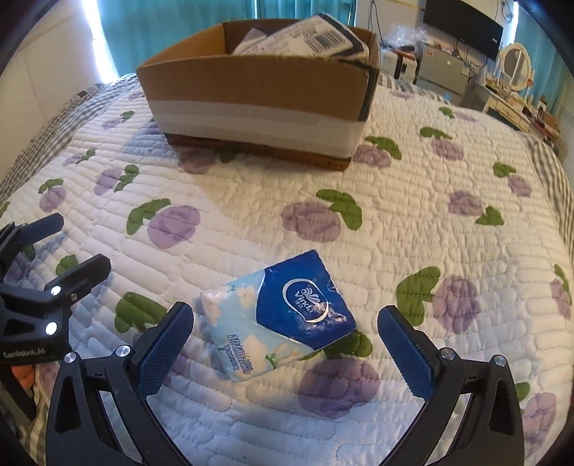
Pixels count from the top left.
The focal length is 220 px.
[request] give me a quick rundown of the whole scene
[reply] A quilted cover with purple flowers and green leaves fills most of the view, with a small blue and white packet lying on it. An open brown box sits at the far end, and black gripper parts show along the left and bottom edges. The background has teal curtains, a dark screen and a round mirror.
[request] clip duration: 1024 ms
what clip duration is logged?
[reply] The logged clip duration is 1024 ms.
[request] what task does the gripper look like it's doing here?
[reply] It looks like it's lining up to pick up the small packet, maybe to put it in the box.
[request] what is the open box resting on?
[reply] The open box is resting on the flowered quilted cover.
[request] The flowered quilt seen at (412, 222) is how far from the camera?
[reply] Approximately 6.5 inches.
